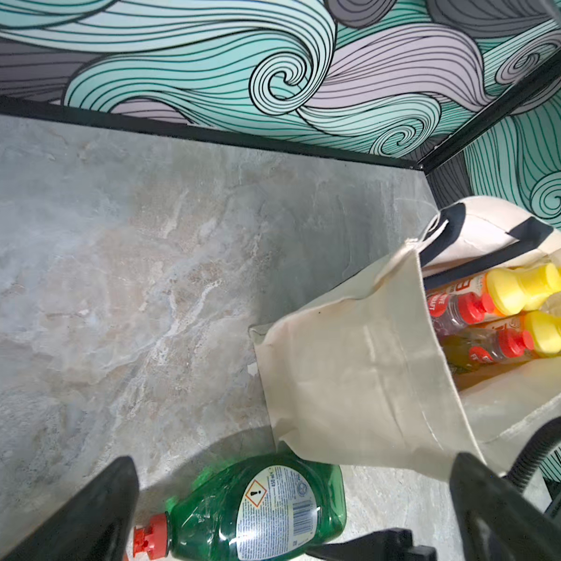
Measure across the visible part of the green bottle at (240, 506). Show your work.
True span ≈ 17.8 cm
Opposite edges: (174, 506), (345, 506)
Span in the image = 345 - 174 = 171 px
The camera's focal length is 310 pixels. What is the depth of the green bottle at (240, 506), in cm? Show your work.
Distance = focal length · true span / span in the image = 310 · 17.8 / 171 = 32.3 cm
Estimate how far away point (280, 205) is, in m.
0.492
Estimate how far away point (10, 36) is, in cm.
30.7
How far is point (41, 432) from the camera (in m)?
0.272
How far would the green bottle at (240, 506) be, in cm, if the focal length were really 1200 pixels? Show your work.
Distance = focal length · true span / span in the image = 1200 · 17.8 / 171 = 124.9 cm
